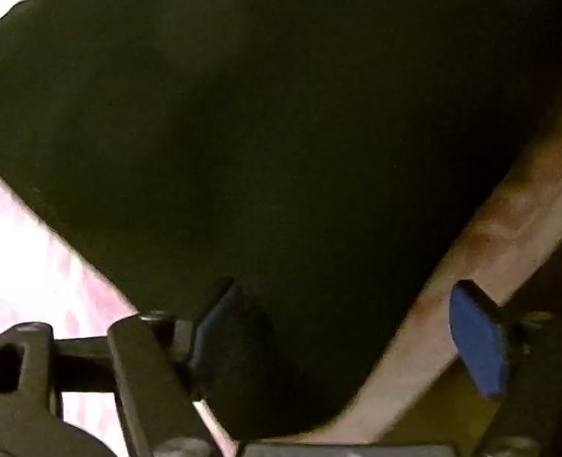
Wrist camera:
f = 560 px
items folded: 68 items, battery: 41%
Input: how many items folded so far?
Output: 68 items have been folded.
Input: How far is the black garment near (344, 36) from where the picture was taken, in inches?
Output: ~8.8 in.
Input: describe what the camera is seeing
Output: A close-up of a large dark, cloth-like item filling most of the view, with gripper fingers at the bottom, a pale pink surface at left and a brownish strip at right.
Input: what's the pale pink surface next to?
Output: It's next to the left edge of the big dark item.
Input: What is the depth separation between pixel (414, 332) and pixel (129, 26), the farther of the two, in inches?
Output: ~1.5 in.
